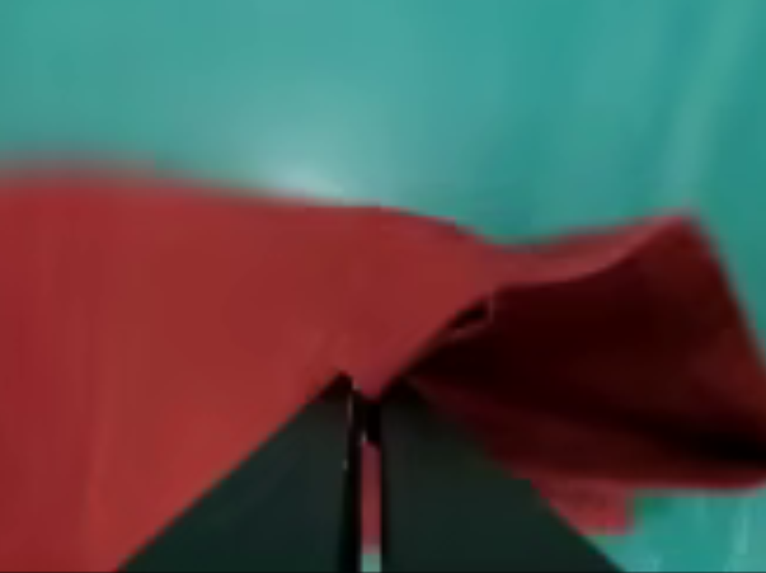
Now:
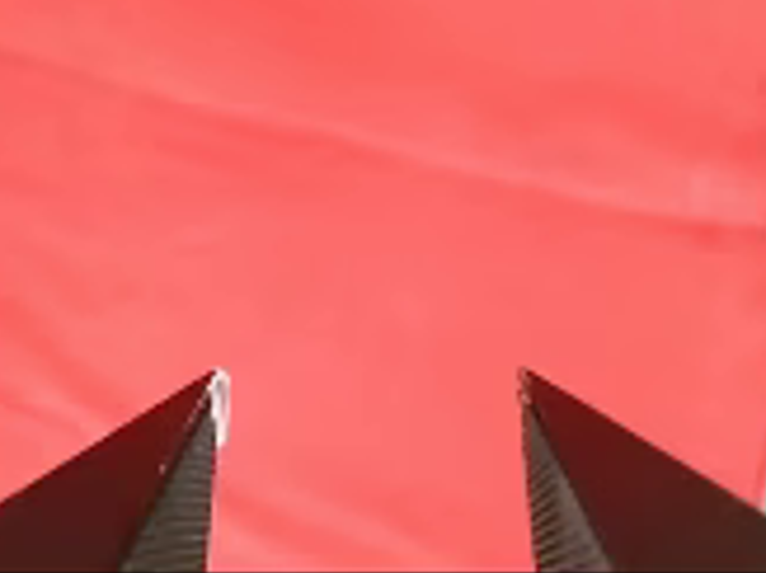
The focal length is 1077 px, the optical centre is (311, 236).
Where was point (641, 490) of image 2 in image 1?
on the gripper
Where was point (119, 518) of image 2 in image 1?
on the gripper
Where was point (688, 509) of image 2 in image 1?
on the gripper
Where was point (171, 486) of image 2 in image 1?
on the gripper
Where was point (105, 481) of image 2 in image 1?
on the gripper
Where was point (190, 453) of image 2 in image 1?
on the gripper
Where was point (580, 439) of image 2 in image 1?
on the gripper
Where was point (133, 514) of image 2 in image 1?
on the gripper
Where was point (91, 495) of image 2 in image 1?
on the gripper
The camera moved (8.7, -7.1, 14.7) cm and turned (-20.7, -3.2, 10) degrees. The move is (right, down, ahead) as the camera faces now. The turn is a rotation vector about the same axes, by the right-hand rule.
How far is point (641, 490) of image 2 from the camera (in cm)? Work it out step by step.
Match in image 1: it moves with the camera, so can't triangulate
Estimated depth ≈ 12.1 cm
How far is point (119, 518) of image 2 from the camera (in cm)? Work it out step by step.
Match in image 1: it moves with the camera, so can't triangulate
Estimated depth ≈ 11.9 cm
